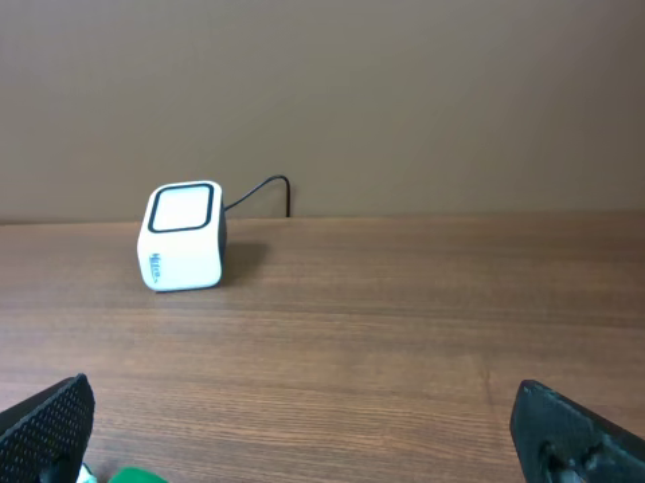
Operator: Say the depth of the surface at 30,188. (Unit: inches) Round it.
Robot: 26 in.
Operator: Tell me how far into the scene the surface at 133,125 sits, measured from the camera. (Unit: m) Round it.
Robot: 0.60 m.
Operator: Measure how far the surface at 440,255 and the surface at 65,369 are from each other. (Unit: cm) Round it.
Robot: 40 cm.
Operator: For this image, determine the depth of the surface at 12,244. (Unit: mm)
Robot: 627 mm.
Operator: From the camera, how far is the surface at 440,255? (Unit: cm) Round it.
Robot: 51 cm.
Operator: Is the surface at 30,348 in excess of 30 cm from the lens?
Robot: Yes.
